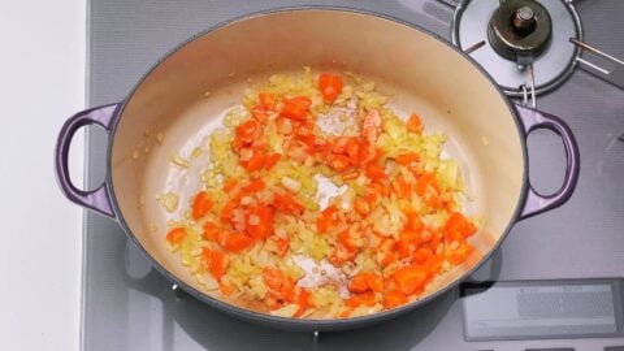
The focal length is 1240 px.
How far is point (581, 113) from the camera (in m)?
0.988
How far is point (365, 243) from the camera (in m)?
0.935
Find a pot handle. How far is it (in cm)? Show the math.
Position in the image: (63, 156)
Edges: (83, 111), (83, 206)
Size in pixels = 206 - 111 = 95 px
True size: about 6.6 cm
Distance = focal length * true size / size in pixels = 1240 * 6.6 / 95 = 86.1 cm
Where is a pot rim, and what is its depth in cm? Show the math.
Position in the image: (308, 321)
Edges: (113, 204), (527, 173)
Size in pixels = sqrt((527 - 113)^2 + (204 - 173)^2) = 415 px
True size: about 28.3 cm
Distance = focal length * true size / size in pixels = 1240 * 28.3 / 415 = 84.6 cm
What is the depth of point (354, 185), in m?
0.961
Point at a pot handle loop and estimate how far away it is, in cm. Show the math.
Position in the image: (571, 161)
Edges: (547, 113), (551, 208)
Size in pixels = sqrt((551 - 547)^2 + (208 - 113)^2) = 95 px
True size: about 6.7 cm
Distance = focal length * true size / size in pixels = 1240 * 6.7 / 95 = 87.5 cm
